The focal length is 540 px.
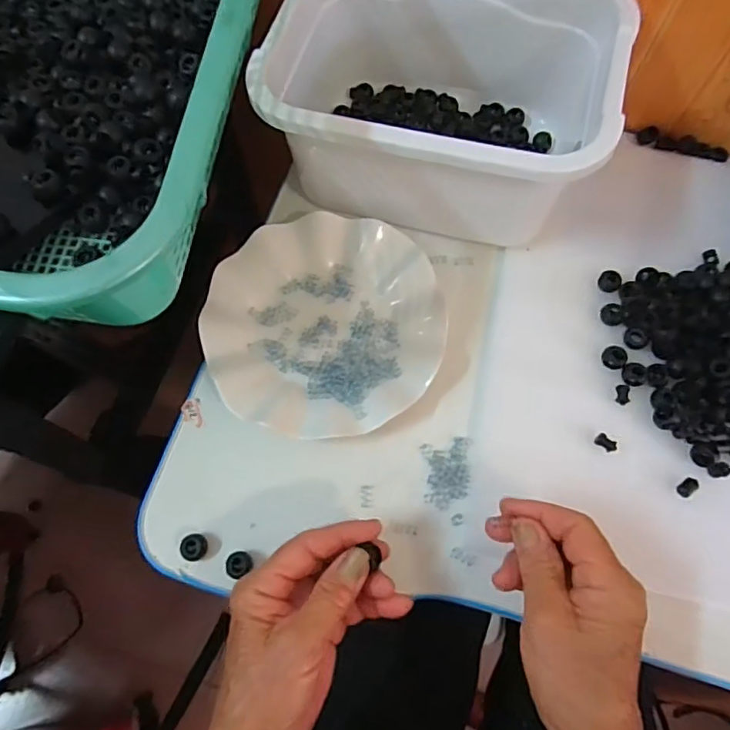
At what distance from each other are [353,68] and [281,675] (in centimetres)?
48.7

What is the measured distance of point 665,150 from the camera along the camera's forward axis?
50.4cm

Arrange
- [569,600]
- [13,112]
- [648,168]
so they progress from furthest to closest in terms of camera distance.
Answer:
[648,168], [13,112], [569,600]

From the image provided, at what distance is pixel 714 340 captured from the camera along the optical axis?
399 mm

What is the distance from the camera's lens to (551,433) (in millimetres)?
397

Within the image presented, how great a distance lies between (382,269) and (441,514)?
0.197m

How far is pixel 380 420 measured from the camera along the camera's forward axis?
38.7 cm

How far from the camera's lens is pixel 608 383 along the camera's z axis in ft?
1.330

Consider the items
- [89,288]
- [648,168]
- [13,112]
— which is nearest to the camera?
[89,288]

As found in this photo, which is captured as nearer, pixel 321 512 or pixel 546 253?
pixel 321 512

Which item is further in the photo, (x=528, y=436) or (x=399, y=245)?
(x=399, y=245)

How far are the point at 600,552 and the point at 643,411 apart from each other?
0.490ft

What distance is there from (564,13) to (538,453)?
336 mm

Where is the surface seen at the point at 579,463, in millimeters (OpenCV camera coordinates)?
(154, 70, 386)

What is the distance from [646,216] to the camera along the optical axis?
18.29 inches

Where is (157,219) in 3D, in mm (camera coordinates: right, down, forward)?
(-89, -63, 231)

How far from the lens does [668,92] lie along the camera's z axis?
1.522ft

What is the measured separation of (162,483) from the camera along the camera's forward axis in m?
0.387

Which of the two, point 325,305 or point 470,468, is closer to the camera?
point 470,468

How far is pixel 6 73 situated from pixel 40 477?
890 mm

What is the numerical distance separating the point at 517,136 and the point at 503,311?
0.167 m

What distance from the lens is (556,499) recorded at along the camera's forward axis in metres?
0.378

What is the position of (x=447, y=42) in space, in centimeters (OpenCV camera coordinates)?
(7.1, -28.0, 46.8)
